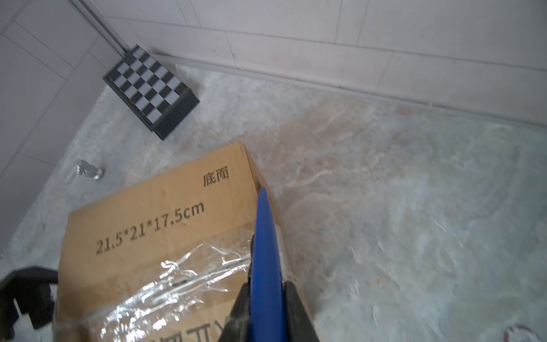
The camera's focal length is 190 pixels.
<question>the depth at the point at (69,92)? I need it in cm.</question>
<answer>53.3</answer>
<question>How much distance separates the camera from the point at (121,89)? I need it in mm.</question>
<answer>476</answer>
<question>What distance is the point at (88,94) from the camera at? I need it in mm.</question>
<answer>570</answer>
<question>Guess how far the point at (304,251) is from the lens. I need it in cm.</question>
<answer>32.6</answer>
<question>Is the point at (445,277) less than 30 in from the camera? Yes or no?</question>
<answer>Yes</answer>
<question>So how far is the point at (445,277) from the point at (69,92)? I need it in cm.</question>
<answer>92.0</answer>
